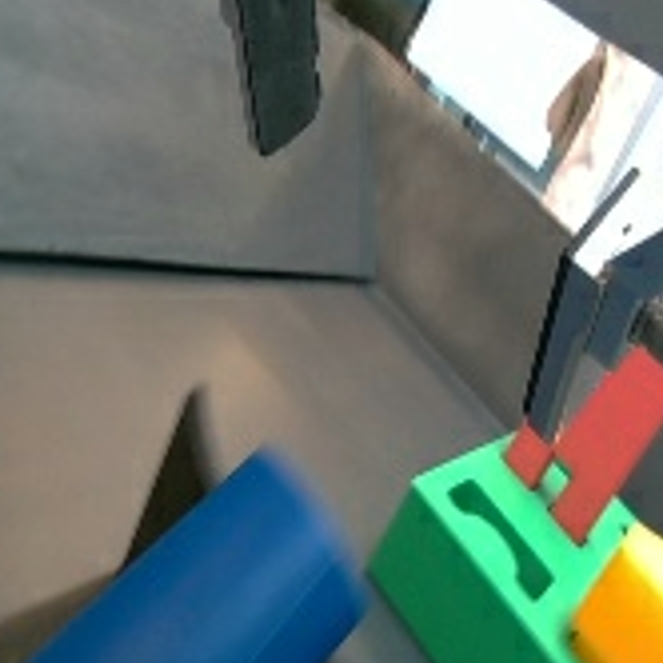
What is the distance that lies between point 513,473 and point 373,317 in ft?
0.750

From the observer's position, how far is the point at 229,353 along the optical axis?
412mm

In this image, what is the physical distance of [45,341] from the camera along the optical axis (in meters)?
0.325

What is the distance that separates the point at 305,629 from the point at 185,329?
0.841 ft

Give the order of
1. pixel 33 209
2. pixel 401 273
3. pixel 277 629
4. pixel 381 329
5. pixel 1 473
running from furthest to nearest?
pixel 401 273, pixel 381 329, pixel 33 209, pixel 1 473, pixel 277 629

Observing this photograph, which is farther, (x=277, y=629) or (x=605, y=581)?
(x=605, y=581)

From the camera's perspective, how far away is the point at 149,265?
17.10 inches

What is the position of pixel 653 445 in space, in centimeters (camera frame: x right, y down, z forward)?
(28.5, 7.6, 52.9)

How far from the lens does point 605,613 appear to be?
0.275m

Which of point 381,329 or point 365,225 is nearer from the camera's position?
point 381,329

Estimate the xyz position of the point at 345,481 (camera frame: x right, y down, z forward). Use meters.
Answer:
(0.009, 0.069, 0.383)

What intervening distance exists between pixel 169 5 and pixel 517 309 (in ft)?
1.173

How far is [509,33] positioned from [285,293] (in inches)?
36.34

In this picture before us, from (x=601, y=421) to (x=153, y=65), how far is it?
1.137ft

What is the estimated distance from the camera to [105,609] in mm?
166

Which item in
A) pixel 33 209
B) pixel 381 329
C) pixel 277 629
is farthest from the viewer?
pixel 381 329

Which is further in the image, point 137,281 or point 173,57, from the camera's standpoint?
point 173,57

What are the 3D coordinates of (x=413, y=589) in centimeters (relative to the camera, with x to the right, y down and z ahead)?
(4.3, 10.1, 32.0)

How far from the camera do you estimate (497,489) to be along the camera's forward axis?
36.6 centimetres

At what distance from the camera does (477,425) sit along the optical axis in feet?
1.821

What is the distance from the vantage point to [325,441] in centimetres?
40.2

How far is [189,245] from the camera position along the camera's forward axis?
45.2 centimetres

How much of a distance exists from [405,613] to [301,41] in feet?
0.788
